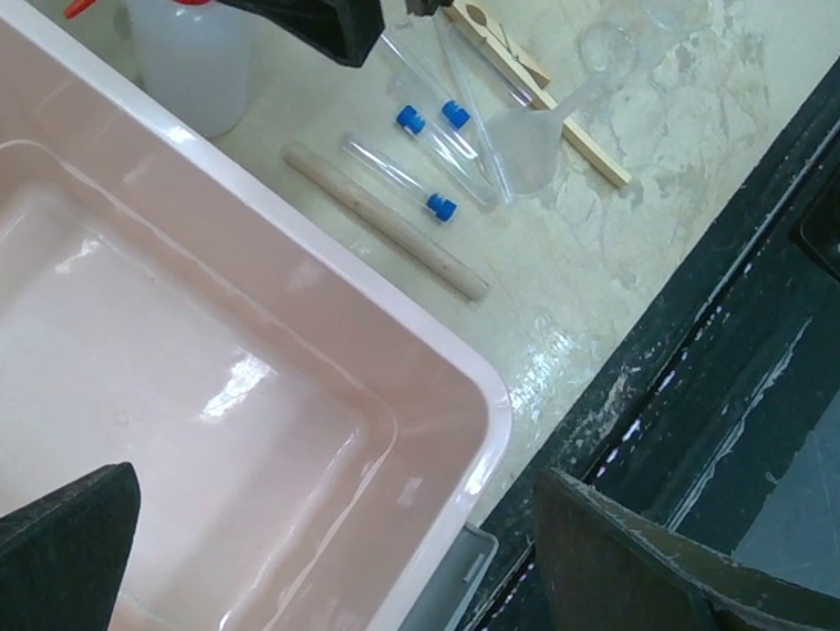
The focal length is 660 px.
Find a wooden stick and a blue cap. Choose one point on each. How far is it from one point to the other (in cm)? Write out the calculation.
Wooden stick: pixel (326, 176), depth ≈ 40.7 cm
Blue cap: pixel (407, 118), depth ≈ 42.5 cm
Gap in the image plane ≈ 6.7 cm
Depth gap = 42.5 - 40.7 = 1.8 cm
Total distance = √(gap in the image plane² + depth gap²) = √(6.7² + 1.8²) = 6.9 cm
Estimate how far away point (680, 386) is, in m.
0.457
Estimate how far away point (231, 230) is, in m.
0.288
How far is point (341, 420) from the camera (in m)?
0.395
